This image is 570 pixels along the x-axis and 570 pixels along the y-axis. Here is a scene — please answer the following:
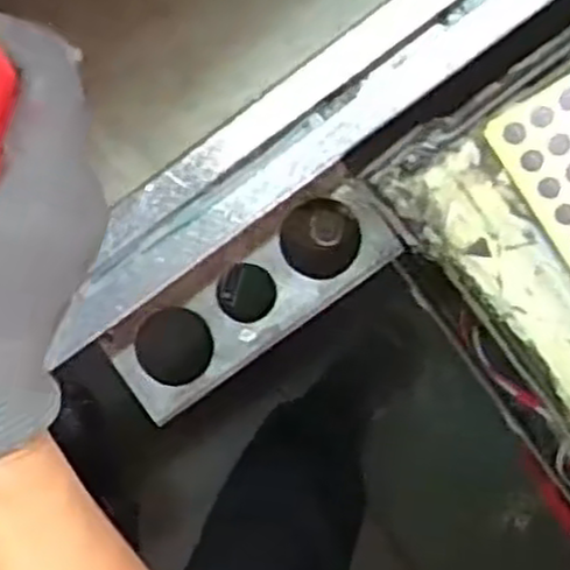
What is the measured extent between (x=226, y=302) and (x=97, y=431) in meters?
0.77

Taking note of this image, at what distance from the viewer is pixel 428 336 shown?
3.580 feet

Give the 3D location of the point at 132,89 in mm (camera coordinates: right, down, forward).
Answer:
(-64, -82, 375)

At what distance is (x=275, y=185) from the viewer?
1.265 feet

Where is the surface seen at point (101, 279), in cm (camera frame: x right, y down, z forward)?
(-8.0, -0.3, 39.1)

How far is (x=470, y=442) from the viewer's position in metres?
1.19

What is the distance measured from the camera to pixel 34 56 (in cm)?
23.4

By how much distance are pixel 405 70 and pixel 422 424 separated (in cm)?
95.5

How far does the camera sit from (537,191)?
365 millimetres

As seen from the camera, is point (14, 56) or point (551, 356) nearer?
point (14, 56)

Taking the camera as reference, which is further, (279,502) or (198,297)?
(279,502)

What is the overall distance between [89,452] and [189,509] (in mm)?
150

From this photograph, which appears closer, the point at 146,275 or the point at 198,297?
the point at 146,275

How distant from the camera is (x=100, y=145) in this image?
37.8cm

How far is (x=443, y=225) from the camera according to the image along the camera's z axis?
368mm

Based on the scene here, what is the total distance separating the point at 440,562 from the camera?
1332 mm

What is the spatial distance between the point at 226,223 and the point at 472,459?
0.90 metres

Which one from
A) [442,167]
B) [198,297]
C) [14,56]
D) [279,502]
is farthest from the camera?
[279,502]

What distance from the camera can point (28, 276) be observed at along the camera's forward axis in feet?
0.77

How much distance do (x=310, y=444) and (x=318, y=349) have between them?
0.607 feet

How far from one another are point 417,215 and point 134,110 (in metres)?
0.12

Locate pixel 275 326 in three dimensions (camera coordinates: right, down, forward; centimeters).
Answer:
(-0.5, 2.0, 44.0)

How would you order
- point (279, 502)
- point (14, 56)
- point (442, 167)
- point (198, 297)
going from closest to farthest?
1. point (14, 56)
2. point (442, 167)
3. point (198, 297)
4. point (279, 502)
